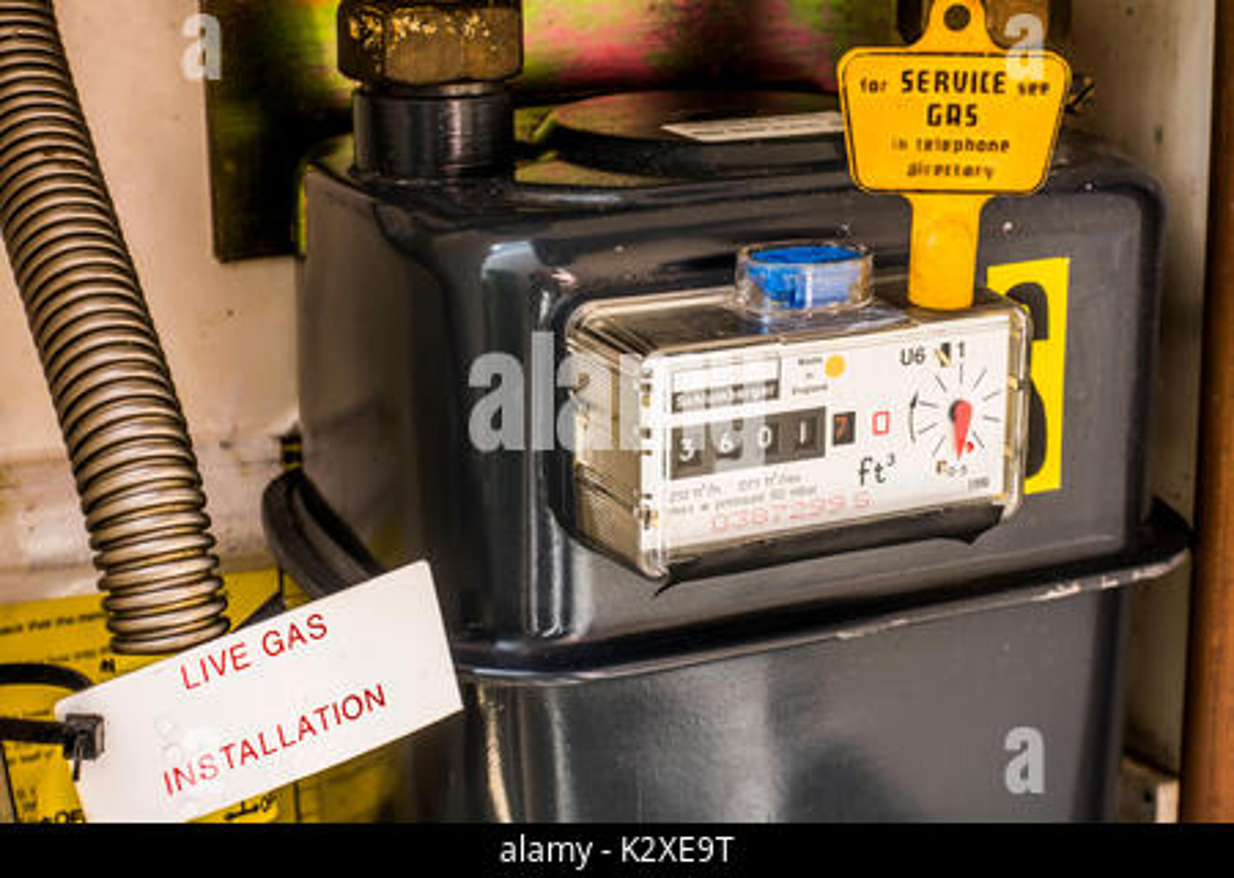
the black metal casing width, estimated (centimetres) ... 21.1
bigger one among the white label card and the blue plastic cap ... white label card
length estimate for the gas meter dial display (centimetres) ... 10.3
